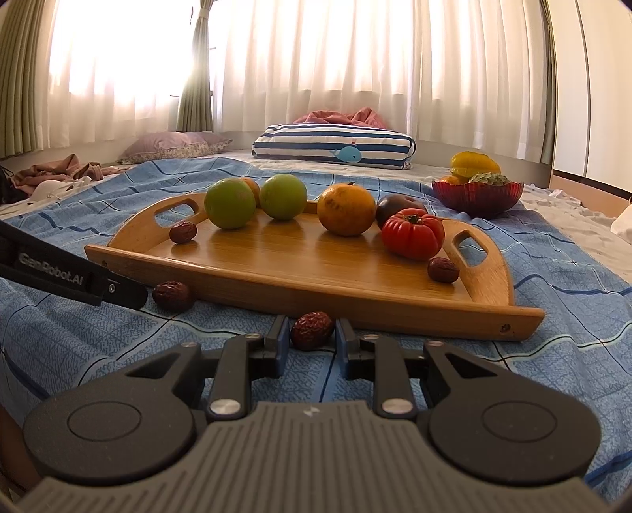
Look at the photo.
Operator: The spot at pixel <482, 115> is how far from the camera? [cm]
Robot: Looks like 138.8 cm.
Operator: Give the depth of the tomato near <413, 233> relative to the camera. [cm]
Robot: 25.7 cm or so.
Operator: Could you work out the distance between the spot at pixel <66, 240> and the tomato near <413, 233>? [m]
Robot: Around 0.399 m.
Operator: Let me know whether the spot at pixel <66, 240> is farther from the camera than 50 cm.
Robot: nope
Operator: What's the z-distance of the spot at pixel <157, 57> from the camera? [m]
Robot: Somewhere near 1.286 m.
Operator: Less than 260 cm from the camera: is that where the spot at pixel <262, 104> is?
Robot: yep
